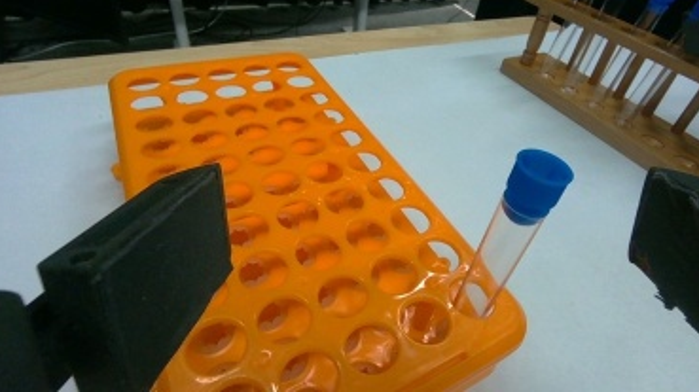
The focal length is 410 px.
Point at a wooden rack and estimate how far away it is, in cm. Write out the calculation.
Location: (656, 142)
Endpoints: (621, 151), (668, 43)
Apparent size = √((668 - 621)² + (151 - 43)²) = 118 px
Physical size ≈ 9.0 cm
Distance from the camera = focal length × physical size / apparent size = 410 × 9.0 / 118 = 31.3 cm
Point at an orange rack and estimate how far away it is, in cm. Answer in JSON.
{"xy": [332, 317], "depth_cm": 14.5}
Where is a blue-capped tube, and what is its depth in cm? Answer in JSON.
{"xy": [542, 175], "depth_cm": 11.5}
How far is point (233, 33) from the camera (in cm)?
185.0
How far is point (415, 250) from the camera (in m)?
0.175
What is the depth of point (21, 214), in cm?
21.7
